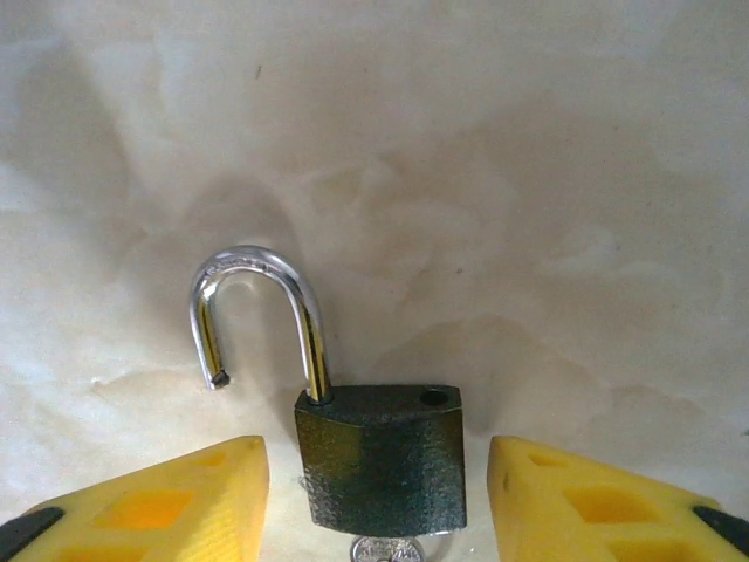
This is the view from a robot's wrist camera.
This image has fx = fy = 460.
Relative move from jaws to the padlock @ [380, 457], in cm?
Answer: right: 0.0 centimetres, up: 0.7 centimetres, back: 0.6 centimetres
